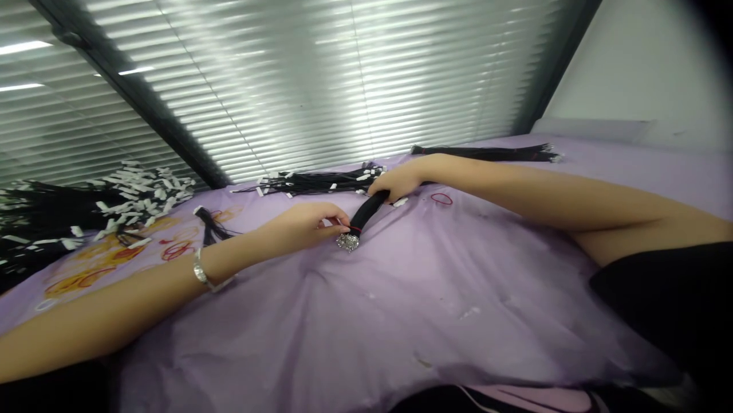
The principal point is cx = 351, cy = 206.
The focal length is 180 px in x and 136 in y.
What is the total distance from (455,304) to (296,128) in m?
0.62

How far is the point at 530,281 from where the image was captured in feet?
0.55

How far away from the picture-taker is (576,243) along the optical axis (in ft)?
0.64

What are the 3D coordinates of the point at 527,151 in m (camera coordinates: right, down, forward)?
(0.404, -0.167, 0.415)

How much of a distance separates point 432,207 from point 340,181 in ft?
0.77

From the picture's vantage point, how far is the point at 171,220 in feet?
1.39

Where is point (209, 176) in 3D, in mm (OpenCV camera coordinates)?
(-451, -124, 572)

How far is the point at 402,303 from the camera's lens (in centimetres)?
17.0

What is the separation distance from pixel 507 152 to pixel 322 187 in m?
0.47

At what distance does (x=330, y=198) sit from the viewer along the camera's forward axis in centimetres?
37.9

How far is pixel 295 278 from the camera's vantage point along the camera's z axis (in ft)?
0.71

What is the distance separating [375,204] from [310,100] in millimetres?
451

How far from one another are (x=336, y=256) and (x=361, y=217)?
84 mm

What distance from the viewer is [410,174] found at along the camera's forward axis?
251mm

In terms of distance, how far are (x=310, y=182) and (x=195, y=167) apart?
14.62 inches

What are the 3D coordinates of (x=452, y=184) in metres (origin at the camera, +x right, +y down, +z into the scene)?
(0.128, -0.037, 0.231)

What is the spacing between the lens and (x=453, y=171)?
0.22 meters

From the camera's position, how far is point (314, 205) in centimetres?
21.8
